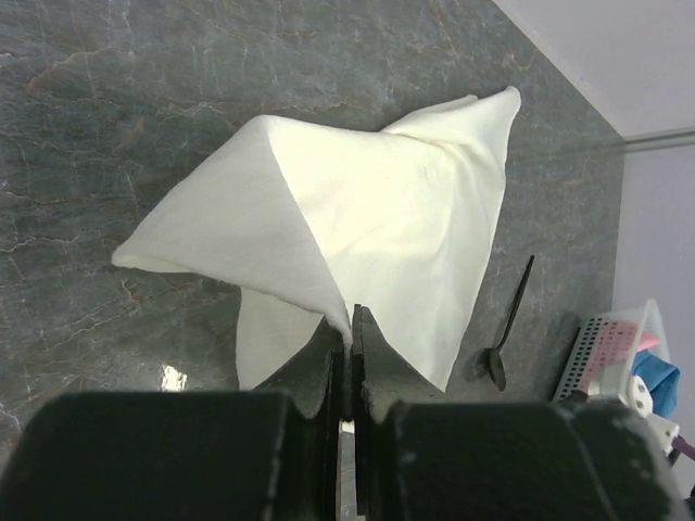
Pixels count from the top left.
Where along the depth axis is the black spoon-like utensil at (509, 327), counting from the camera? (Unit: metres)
Looks like 0.570m.
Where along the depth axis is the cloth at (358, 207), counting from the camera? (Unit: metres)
Looks like 0.367m.
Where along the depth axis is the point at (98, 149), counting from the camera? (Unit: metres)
Looks like 0.247m.
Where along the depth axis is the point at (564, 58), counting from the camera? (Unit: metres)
Looks like 0.638m.
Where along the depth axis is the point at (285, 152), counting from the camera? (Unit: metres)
Looks like 0.308m.
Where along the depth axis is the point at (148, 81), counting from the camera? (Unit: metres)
Looks like 0.264m.
